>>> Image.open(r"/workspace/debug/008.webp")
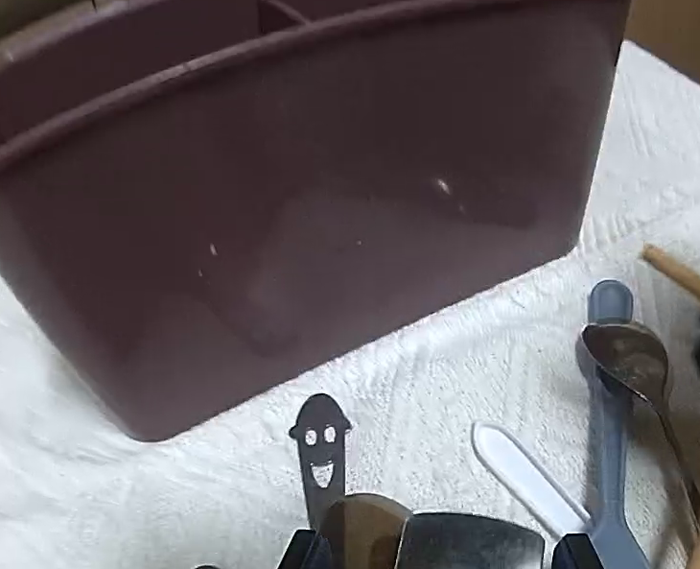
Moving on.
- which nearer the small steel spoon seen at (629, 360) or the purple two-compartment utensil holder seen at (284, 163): The purple two-compartment utensil holder
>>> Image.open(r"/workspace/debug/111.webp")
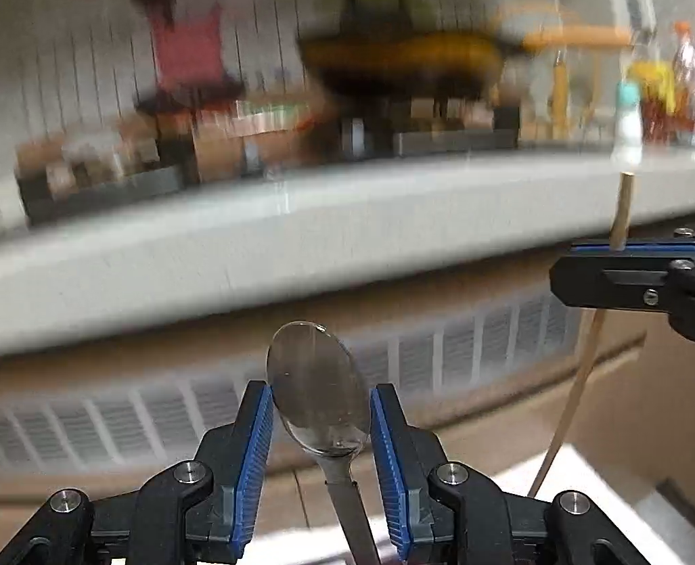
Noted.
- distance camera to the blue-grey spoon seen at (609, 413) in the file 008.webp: 0.151m
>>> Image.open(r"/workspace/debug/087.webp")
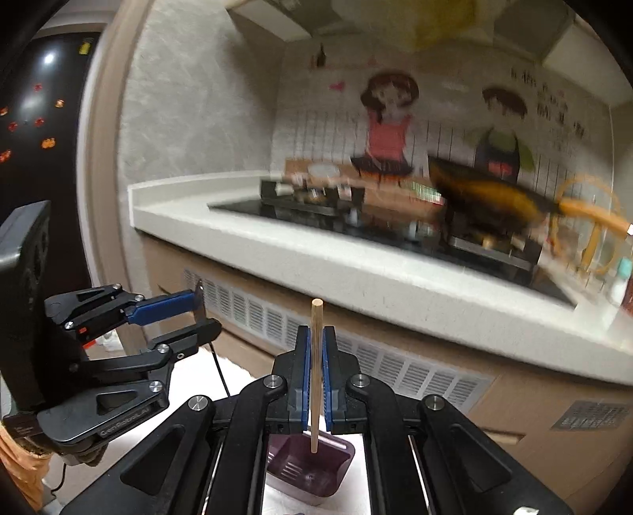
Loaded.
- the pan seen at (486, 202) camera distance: 0.329m
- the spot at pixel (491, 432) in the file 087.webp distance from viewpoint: 0.252m
